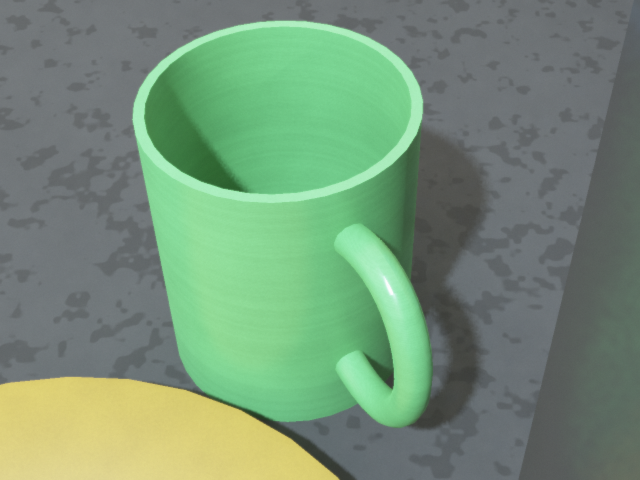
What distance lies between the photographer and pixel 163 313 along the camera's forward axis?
1.118 feet

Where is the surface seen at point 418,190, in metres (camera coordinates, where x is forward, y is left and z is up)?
(0.381, -0.038, 0.019)

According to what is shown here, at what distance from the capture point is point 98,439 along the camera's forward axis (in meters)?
0.292

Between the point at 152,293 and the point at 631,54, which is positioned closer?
the point at 631,54

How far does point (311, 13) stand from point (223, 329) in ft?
0.748

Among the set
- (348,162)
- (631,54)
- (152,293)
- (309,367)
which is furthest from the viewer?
(152,293)

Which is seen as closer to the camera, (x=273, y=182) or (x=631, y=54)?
(x=631, y=54)

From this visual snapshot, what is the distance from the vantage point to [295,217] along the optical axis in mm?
245

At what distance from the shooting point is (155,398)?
29.9 centimetres

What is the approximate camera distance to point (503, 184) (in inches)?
15.06

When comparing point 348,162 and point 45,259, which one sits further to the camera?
point 45,259

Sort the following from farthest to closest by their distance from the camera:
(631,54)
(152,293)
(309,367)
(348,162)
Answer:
(152,293), (348,162), (309,367), (631,54)

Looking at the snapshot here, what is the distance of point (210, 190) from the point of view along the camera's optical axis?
244mm

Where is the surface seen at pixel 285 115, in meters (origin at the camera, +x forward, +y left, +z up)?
(0.317, 0.011, 0.040)

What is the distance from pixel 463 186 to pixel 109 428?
166mm

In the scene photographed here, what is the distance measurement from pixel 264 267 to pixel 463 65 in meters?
0.212

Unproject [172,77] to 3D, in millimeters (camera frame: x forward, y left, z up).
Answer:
(285, 42, 47)

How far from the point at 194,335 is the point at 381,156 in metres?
0.080

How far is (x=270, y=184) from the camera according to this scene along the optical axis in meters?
0.338

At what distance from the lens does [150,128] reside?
0.905 ft

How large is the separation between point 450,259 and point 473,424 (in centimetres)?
7.0

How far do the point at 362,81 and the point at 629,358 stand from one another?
19.2 centimetres

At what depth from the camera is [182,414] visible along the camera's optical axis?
0.295 metres
